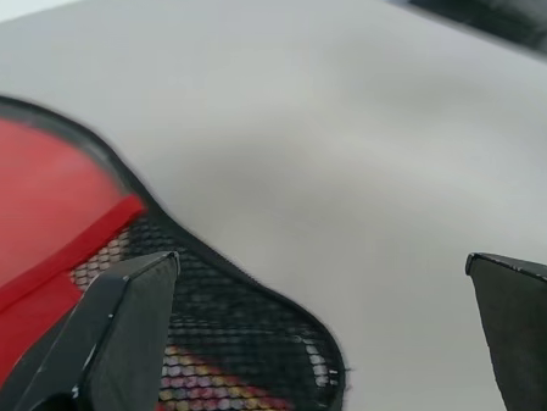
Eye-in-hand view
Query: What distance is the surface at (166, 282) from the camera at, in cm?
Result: 9.8 cm.
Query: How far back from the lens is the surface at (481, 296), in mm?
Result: About 98 mm.
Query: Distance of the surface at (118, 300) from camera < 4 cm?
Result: no
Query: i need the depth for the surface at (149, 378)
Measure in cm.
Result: Depth: 8.1 cm.
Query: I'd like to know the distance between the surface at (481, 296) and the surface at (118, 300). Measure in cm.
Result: Estimated: 7.2 cm.
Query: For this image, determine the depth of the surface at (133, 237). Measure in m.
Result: 0.218 m or so.
